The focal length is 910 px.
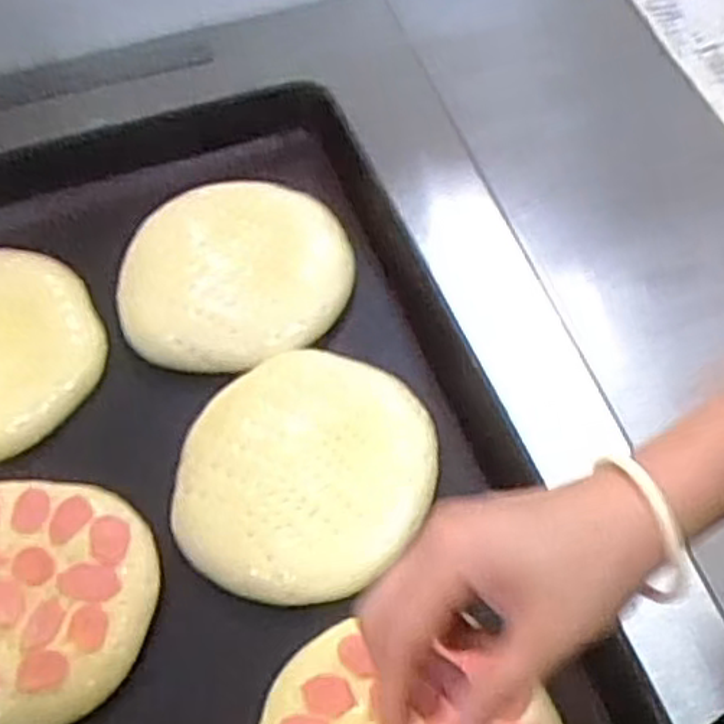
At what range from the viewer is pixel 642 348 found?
0.58 meters

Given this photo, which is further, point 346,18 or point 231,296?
point 346,18

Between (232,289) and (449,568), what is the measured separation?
1.132 ft

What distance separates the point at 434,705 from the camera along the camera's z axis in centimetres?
32.4

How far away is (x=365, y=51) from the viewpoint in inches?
30.89

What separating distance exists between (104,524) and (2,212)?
0.27m

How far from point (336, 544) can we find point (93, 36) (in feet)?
2.11

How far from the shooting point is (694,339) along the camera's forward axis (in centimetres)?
58.2

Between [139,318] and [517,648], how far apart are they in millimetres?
387

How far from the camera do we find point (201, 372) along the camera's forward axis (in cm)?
60.5

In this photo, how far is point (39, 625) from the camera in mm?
489

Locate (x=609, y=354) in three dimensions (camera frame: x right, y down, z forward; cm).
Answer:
(16.2, -0.5, 58.0)

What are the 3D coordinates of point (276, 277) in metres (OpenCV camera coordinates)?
(-0.052, -0.052, 0.619)

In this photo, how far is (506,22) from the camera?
806 millimetres

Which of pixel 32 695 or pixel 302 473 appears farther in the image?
pixel 302 473

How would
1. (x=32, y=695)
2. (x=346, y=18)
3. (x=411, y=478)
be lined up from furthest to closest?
(x=346, y=18) > (x=411, y=478) > (x=32, y=695)

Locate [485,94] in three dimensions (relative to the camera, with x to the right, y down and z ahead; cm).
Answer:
(10.3, -21.1, 75.6)

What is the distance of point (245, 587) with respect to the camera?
19.69 inches

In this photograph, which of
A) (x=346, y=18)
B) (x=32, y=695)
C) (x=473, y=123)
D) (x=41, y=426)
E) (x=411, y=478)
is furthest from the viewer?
(x=346, y=18)

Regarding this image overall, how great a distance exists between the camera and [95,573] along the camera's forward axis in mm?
504

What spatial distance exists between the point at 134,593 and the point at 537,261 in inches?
13.37

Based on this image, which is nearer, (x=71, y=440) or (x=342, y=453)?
(x=342, y=453)

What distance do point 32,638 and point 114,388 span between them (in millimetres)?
174
